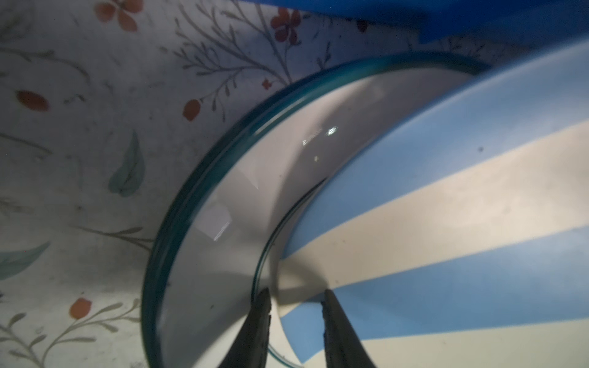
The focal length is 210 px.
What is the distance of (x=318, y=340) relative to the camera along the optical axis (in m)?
0.106

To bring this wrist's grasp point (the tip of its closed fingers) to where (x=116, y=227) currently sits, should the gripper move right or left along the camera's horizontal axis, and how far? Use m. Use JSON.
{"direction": "left", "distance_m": 0.077}

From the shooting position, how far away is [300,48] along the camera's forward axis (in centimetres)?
8.8

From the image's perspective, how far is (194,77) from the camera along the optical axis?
8.1cm

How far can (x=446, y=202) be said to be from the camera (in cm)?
6.1

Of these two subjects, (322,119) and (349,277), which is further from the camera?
(349,277)

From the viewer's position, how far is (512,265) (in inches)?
2.60

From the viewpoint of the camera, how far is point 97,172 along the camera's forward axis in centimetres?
8.2

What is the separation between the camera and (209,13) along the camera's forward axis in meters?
0.077

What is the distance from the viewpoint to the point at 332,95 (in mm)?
63

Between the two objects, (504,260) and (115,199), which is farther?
(115,199)

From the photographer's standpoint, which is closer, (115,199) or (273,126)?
(273,126)

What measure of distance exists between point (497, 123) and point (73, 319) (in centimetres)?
17.4

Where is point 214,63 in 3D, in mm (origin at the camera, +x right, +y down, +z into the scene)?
(-32, -45, 82)

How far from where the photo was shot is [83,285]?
9.3 cm

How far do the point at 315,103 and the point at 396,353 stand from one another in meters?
0.115

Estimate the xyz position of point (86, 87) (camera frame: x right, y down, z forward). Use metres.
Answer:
(-0.074, -0.032, 0.074)

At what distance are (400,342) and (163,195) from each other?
0.127 metres

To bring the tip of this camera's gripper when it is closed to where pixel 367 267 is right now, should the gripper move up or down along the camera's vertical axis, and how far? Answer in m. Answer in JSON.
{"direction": "up", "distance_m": 0.019}

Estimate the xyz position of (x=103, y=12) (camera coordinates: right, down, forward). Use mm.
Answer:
(-64, -54, 69)

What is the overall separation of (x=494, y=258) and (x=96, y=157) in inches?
5.75

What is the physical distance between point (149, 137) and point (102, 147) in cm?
1.7

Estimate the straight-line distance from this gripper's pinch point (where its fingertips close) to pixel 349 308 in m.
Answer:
0.026

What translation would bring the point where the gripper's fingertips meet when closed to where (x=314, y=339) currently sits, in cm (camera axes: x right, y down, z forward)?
(1.1, 2.3, 1.2)
